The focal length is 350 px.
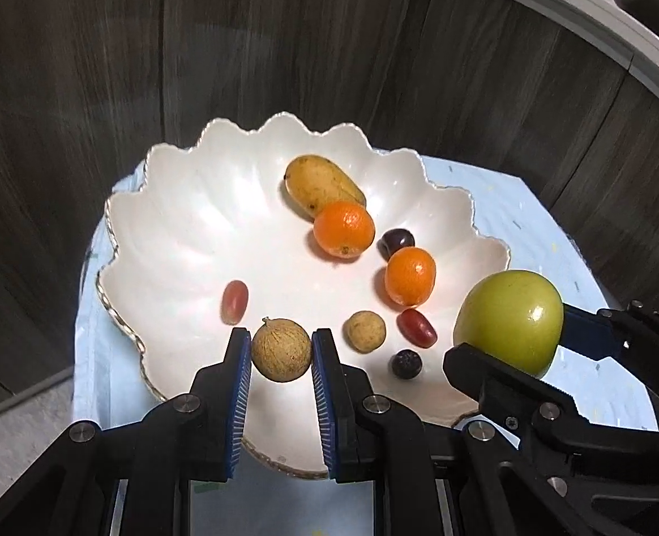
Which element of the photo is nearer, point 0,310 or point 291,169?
point 291,169

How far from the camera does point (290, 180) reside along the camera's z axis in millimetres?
283

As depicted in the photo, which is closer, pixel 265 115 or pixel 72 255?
pixel 72 255

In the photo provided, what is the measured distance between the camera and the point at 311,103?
50.5 centimetres

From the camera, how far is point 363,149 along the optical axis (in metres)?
0.309

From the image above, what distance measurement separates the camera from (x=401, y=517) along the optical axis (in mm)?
49

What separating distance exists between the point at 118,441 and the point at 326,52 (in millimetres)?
527

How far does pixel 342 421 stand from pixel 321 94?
20.94 inches

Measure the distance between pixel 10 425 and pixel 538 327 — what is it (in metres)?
0.813

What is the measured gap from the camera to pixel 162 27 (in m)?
0.254

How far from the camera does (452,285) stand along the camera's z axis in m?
0.275

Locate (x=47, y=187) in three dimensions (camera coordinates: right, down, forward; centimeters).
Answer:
(-29.9, -8.4, 27.5)

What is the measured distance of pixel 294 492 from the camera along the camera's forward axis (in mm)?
171

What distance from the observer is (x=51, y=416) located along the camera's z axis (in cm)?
46.9

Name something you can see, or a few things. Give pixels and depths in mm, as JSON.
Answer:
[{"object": "apple", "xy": [509, 322], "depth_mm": 113}, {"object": "red grape", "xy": [234, 300], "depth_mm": 216}, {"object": "small round tan fruit", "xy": [281, 350], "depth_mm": 109}, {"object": "yellow mango", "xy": [322, 186], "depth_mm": 279}, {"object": "white scalloped bowl", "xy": [172, 228], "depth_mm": 227}]

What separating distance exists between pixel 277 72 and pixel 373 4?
0.688ft

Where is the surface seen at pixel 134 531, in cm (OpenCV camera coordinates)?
(-3.0, 4.5, 3.9)

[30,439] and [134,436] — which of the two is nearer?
[134,436]
